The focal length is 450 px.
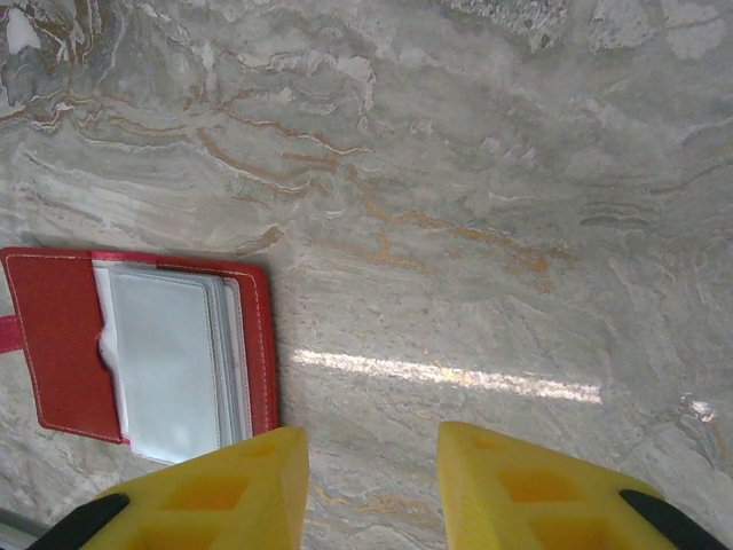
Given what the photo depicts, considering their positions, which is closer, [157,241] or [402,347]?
[402,347]

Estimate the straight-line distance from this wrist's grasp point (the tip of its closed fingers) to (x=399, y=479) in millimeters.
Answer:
99

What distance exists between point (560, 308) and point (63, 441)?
29.2cm

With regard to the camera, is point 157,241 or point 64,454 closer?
point 157,241

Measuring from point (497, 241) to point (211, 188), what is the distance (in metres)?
0.113

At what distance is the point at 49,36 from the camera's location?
0.630 ft

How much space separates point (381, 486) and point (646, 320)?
119 millimetres

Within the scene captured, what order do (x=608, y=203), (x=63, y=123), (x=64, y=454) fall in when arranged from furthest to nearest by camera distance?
(x=64, y=454)
(x=63, y=123)
(x=608, y=203)

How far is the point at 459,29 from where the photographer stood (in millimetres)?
131

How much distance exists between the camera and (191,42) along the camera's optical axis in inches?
6.54

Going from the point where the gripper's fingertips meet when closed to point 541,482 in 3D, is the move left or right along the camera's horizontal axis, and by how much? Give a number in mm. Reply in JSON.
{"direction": "right", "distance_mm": 26}

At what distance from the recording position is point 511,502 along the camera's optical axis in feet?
0.199

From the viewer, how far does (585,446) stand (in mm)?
147

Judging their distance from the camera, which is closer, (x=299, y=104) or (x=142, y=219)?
(x=299, y=104)

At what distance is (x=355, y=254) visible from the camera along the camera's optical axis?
0.532ft

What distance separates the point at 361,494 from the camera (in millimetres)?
189

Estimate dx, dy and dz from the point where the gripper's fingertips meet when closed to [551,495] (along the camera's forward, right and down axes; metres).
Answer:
(-0.024, 0.028, -0.001)

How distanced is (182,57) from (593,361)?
0.596ft

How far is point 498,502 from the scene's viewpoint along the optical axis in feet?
0.198

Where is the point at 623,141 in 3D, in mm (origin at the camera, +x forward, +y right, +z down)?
(122, 70, -37)

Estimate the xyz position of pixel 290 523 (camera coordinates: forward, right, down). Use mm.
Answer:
(75, -13, 42)

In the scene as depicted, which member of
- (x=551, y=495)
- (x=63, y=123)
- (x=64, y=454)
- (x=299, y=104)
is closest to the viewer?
(x=551, y=495)

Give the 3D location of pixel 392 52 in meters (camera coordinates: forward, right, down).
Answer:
(0.139, 0.008, -0.070)

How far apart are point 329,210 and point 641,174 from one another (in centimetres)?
9.8

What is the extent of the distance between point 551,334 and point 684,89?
0.076 meters

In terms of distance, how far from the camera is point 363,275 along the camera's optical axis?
0.535 feet

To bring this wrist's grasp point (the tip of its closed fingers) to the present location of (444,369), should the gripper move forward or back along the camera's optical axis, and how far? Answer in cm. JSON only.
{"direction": "forward", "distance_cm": 6.7}
